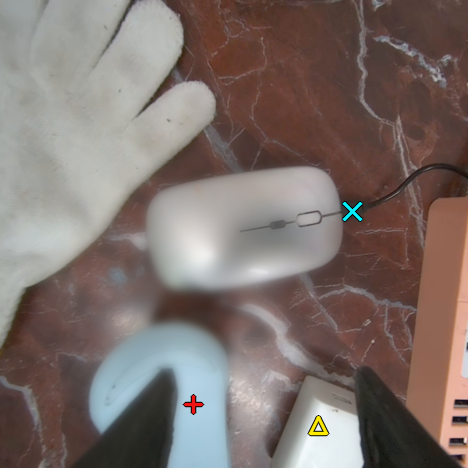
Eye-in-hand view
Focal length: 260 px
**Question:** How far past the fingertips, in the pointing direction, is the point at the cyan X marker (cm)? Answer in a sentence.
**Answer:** The remaining forward travel before the fingers are even with the point at the cyan X marker is 8.8 centimeters.

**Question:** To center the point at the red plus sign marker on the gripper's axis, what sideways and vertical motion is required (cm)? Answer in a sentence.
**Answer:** For a straight-on approach to the point at the red plus sign marker, shift the end effector 3.4 centimeters left and 3.5 centimeters down.

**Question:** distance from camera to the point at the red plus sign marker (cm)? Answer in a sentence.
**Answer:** The point at the red plus sign marker appears at a camera distance of 12.4 centimeters.

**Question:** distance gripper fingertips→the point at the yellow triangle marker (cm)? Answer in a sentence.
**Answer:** The point at the yellow triangle marker sits 7.8 centimeters from the gripper's fingertips.

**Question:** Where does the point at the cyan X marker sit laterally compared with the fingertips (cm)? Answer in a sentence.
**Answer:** The left/right gap between the gripper fingers and the point at the cyan X marker measures 5.4 centimeters right.

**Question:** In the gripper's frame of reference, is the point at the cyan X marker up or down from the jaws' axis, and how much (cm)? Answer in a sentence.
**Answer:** In the gripper's frame, the point at the cyan X marker's up/down displacement from the approach line is 2.6 centimeters up.

